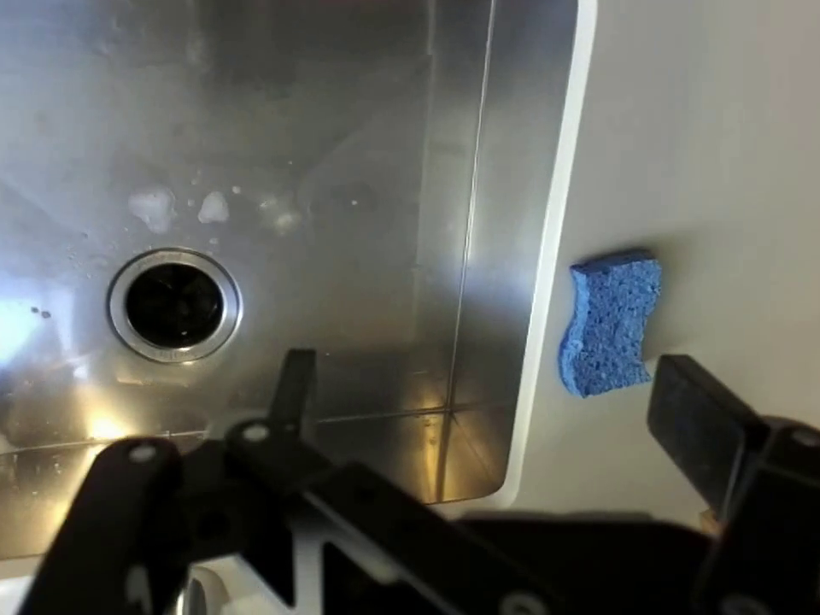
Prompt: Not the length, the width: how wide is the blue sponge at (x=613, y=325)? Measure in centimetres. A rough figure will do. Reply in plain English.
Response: A gripper closing on the blue sponge at (x=613, y=325) needs an opening of about 6 cm.

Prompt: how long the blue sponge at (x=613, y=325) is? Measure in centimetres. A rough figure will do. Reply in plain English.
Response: Along its longest axis, the blue sponge at (x=613, y=325) measures 11 cm.

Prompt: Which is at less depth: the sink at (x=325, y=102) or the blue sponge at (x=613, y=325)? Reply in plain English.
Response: Of the sink at (x=325, y=102) and the blue sponge at (x=613, y=325), nearest the camera position is the blue sponge.

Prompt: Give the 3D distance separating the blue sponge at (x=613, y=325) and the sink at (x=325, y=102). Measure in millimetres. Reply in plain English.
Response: Taking depth into account, the blue sponge at (x=613, y=325) and the sink at (x=325, y=102) are 298 mm apart.

